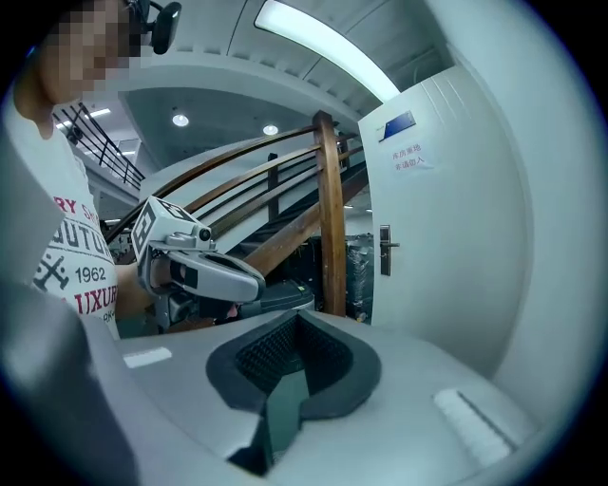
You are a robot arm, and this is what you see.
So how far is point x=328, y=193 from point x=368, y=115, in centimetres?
About 72.6 centimetres.
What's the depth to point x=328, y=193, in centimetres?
About 118.8 centimetres.
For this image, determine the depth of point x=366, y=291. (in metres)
About 1.608 metres.
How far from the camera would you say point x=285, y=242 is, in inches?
About 44.5 inches.
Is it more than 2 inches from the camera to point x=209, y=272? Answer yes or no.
Yes.
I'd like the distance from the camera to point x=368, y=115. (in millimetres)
About 852 millimetres.
